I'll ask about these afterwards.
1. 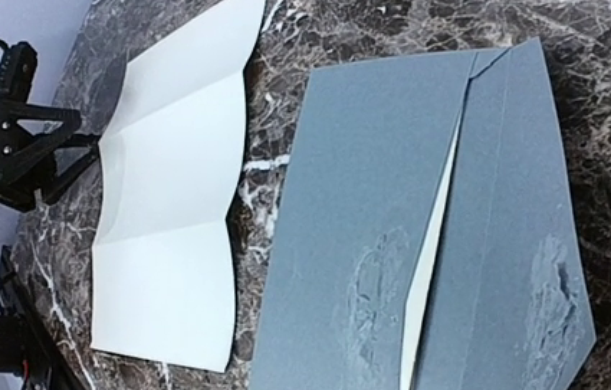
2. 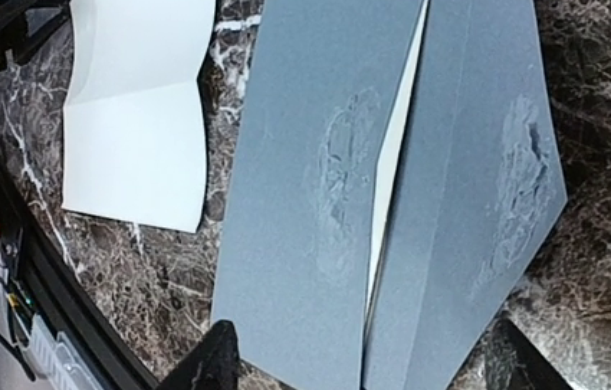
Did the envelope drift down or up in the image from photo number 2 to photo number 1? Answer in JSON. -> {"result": "down"}
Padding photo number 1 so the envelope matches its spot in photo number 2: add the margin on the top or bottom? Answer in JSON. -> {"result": "bottom"}
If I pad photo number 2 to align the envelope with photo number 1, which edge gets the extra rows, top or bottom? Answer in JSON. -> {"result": "top"}
